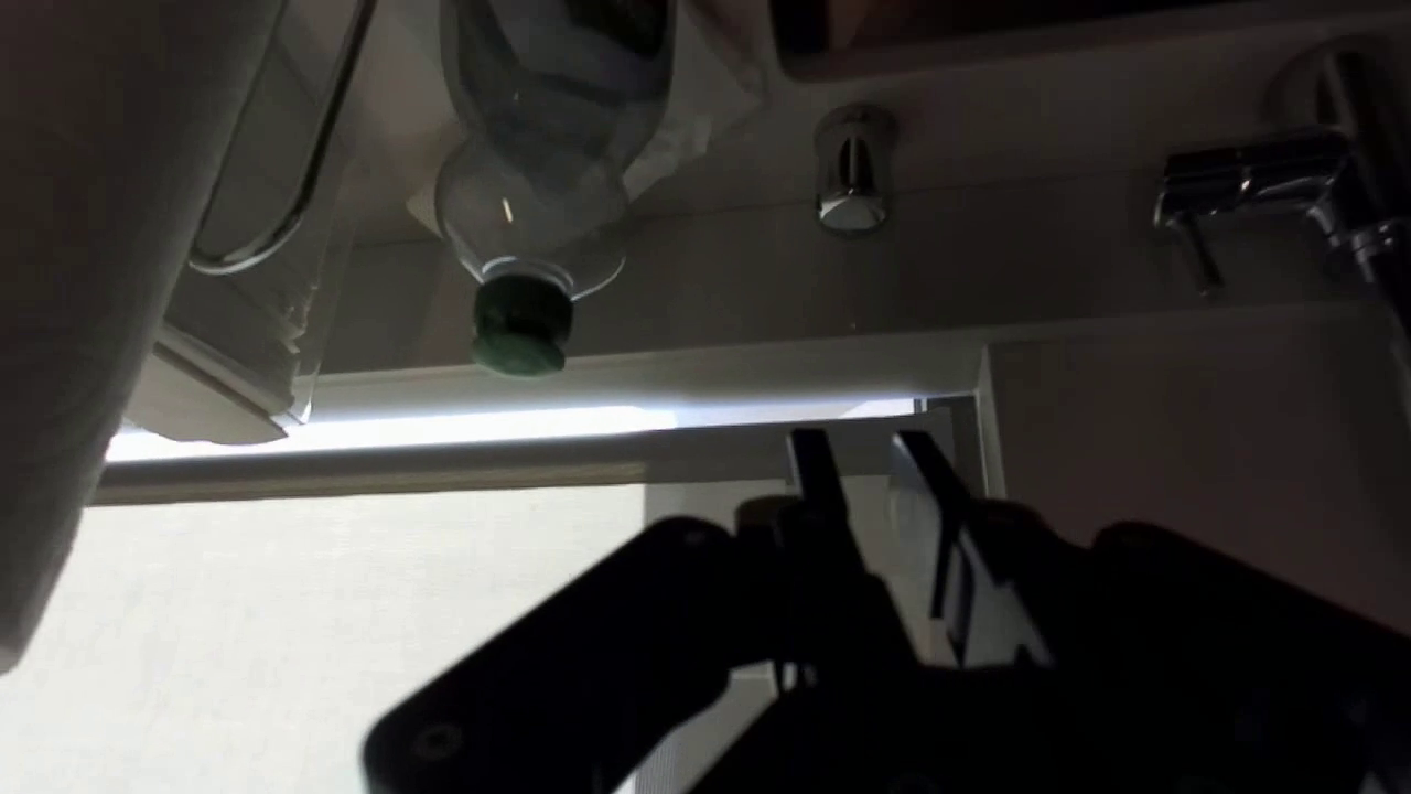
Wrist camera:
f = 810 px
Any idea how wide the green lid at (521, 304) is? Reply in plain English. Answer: A grasp on the green lid at (521, 304) requires a jaw opening of about 27 mm.
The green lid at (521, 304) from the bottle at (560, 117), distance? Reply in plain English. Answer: The green lid at (521, 304) and the bottle at (560, 117) sit about 66 mm from each other.
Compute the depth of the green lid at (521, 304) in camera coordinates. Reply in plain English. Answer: The green lid at (521, 304) sits 236 mm from the camera.
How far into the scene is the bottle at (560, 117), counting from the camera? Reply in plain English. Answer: The camera's distance to the bottle at (560, 117) comes out to 257 mm.
